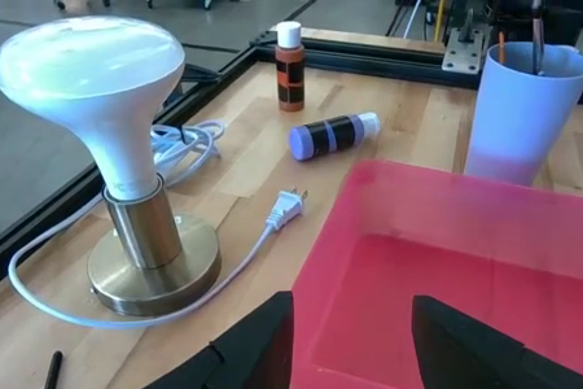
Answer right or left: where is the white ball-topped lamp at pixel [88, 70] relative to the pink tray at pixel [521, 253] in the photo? Left
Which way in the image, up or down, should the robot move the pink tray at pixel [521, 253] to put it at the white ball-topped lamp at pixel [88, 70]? Up
